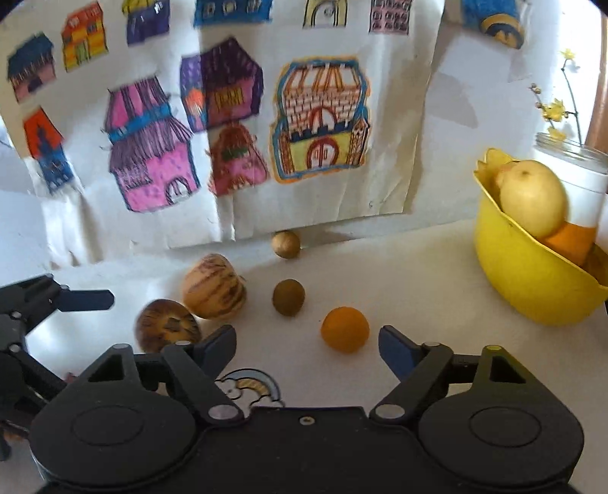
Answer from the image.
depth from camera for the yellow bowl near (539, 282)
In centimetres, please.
16 cm.
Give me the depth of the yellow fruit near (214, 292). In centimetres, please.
20 cm.
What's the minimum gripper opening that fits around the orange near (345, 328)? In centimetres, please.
3 cm.
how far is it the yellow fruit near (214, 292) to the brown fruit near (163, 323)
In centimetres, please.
4 cm.
